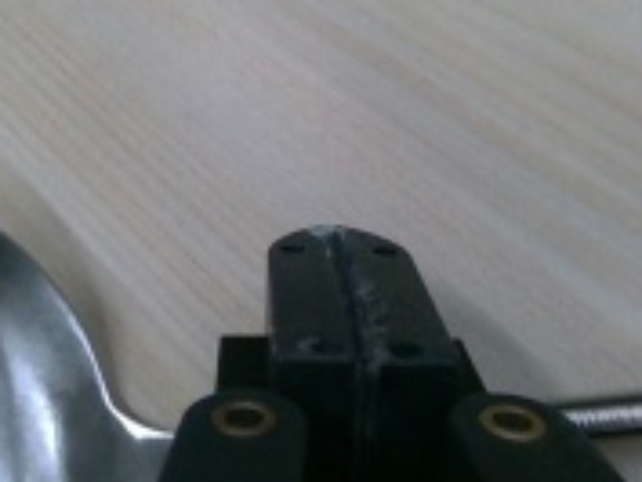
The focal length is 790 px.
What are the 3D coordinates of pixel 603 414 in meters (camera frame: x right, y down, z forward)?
(0.039, 0.024, 0.114)

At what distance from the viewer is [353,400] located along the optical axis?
76 millimetres

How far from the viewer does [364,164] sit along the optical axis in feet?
0.441

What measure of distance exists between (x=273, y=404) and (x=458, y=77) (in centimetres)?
8.5

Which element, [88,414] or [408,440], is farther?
[88,414]

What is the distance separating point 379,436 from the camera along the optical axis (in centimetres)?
7.6

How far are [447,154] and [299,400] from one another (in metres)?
0.070

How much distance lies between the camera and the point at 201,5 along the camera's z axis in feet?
0.487

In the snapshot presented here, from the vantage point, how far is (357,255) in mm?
93

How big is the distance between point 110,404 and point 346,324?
53 millimetres

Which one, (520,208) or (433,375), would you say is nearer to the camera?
(433,375)

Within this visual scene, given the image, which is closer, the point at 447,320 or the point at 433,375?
the point at 433,375

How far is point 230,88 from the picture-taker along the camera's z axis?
14.1cm

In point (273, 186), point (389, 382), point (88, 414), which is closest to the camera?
point (389, 382)

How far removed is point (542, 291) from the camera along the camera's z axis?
12.5 centimetres

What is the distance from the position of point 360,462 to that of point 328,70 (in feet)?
0.273

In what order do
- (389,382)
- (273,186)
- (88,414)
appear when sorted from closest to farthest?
(389,382) < (88,414) < (273,186)

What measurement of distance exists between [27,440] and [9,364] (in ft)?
0.035

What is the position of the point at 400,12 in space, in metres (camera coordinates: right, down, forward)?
(0.014, -0.042, 0.146)

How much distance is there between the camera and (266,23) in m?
0.146

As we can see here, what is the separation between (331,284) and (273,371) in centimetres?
1.5

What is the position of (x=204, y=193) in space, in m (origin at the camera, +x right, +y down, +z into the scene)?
(-0.020, -0.008, 0.133)

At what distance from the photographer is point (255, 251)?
0.422 feet
